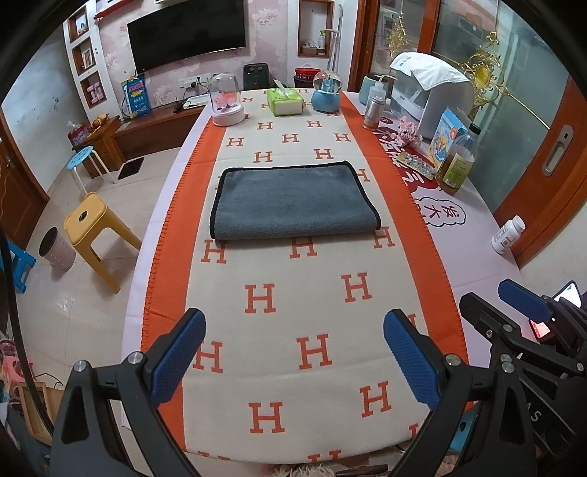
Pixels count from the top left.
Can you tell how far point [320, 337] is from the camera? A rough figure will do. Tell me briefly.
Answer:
The camera is 30 cm from point [320, 337].
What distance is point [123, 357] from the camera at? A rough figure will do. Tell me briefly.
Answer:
The camera is 26 cm from point [123, 357].
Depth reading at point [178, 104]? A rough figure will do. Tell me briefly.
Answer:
It's roughly 160 cm from the lens.
